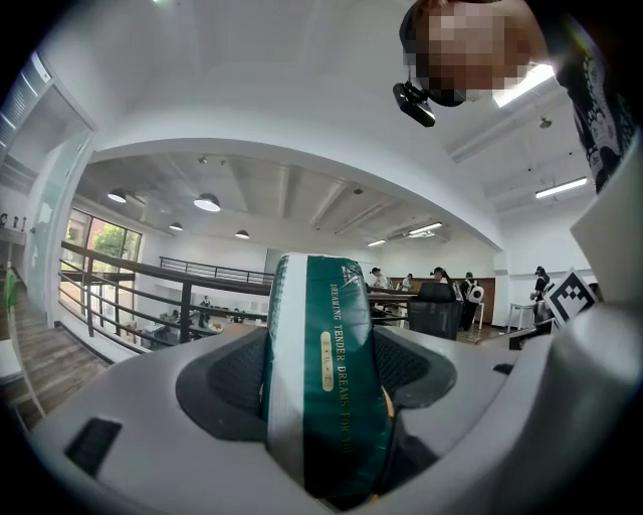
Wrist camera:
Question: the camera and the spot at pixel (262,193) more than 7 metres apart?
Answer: no

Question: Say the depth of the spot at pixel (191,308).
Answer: approximately 0.89 metres

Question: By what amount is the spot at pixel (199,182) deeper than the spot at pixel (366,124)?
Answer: approximately 2.36 metres

